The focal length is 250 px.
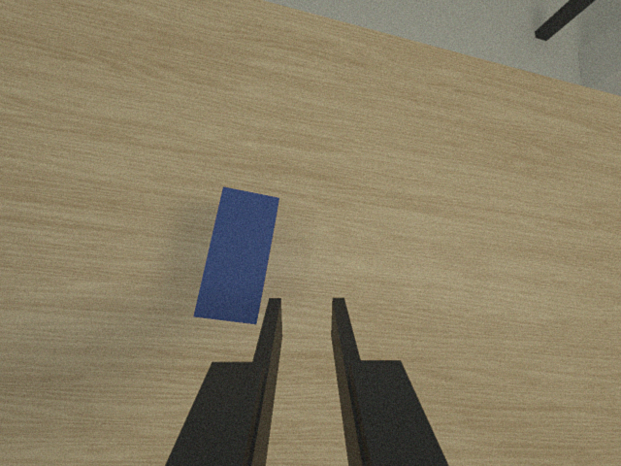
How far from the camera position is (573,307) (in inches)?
9.77

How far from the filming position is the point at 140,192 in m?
0.196

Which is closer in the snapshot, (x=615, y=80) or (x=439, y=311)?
(x=439, y=311)

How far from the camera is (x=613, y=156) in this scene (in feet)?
0.958

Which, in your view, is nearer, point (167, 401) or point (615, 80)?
point (167, 401)

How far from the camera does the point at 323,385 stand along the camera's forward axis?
19.6cm

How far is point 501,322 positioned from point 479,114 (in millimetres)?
215

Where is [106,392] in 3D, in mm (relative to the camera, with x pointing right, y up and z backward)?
(-141, -110, -171)

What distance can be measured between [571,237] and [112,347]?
43.2 centimetres

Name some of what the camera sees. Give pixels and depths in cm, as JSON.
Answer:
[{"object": "block", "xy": [238, 257], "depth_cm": 15.4}]

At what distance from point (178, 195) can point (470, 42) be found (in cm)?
172.2

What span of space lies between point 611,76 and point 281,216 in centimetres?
202.2

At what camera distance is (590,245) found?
265mm

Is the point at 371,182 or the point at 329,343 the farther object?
the point at 371,182

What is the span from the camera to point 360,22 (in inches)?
46.65

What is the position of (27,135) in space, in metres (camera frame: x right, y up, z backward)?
(-0.215, 0.074, -0.189)

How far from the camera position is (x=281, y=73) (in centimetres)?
23.4

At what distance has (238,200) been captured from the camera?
160 millimetres
